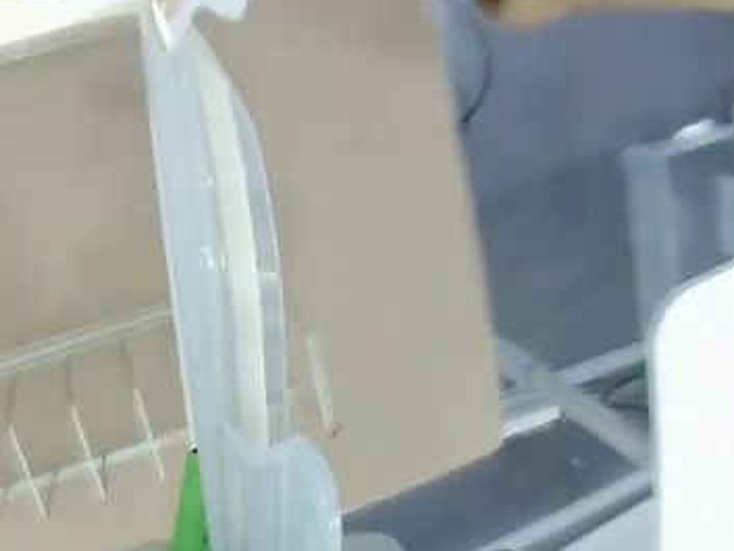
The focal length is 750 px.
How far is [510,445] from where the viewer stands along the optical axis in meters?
1.772

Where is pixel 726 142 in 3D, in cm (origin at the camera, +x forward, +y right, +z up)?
(174.8, 91.0, 34.3)

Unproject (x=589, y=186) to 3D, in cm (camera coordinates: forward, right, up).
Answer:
(168.2, 51.1, 20.7)

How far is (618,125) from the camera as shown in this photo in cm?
167.3

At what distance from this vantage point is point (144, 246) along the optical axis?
488 millimetres

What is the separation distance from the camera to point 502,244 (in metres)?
1.635

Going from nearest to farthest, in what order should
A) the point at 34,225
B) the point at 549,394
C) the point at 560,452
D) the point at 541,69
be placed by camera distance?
the point at 34,225, the point at 549,394, the point at 541,69, the point at 560,452

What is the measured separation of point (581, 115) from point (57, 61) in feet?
4.549

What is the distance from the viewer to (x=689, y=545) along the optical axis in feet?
2.534

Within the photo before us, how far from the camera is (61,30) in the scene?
17.19 inches

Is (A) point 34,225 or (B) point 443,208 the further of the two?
(B) point 443,208

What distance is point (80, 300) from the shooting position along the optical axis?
18.87 inches

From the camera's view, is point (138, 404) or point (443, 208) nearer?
point (138, 404)

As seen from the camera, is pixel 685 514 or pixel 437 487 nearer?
pixel 685 514

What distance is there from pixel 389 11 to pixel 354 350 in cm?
24.7

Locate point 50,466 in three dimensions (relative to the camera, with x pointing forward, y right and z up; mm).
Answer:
(492, -223, -135)

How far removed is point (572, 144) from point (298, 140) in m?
1.258

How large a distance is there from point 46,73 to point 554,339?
1477mm

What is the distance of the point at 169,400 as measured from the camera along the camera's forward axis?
514 millimetres

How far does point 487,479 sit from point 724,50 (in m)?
1.234

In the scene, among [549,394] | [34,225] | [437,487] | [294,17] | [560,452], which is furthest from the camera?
[560,452]

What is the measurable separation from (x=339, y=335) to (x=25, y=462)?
0.806 ft

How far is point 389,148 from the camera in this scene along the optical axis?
53.4 centimetres
